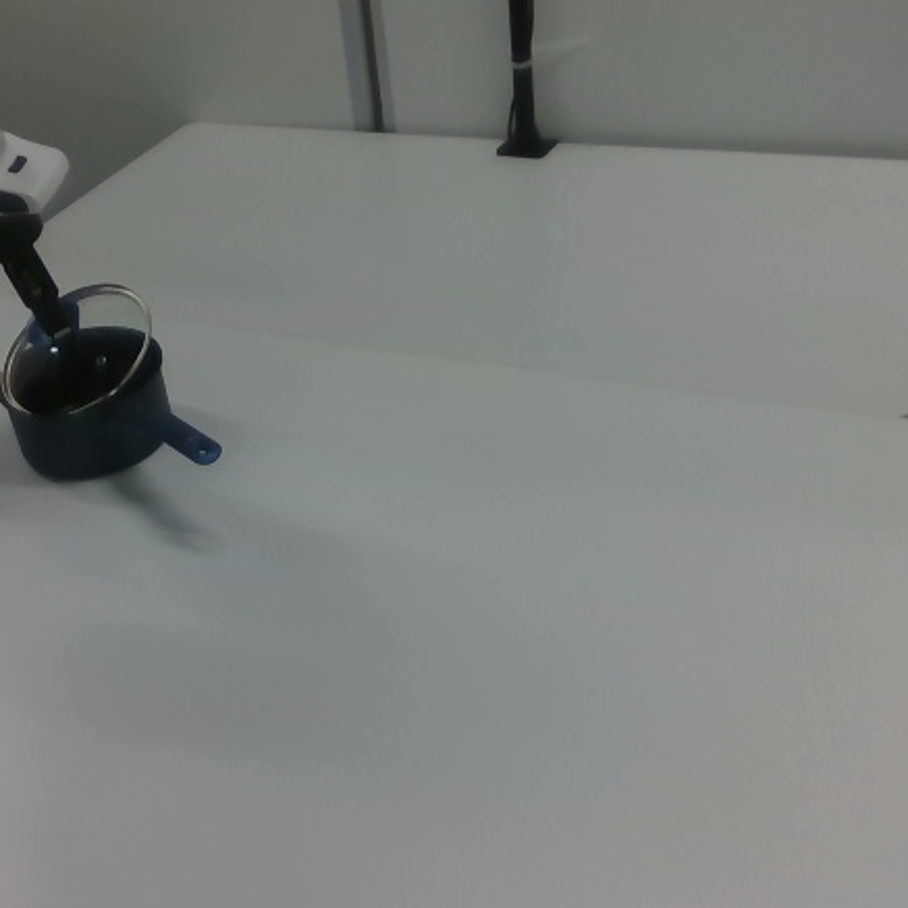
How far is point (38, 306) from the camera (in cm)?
116.3
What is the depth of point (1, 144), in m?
1.098
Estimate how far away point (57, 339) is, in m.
1.234
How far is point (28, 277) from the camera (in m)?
1.164
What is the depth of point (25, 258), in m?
1.160
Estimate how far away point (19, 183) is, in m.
1.081
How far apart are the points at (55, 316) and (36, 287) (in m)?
0.048
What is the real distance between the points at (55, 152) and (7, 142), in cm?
4.4
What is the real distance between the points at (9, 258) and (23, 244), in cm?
1.9
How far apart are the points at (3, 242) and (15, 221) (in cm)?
2.2
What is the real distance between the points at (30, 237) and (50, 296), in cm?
5.6
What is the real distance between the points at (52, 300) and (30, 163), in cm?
13.3
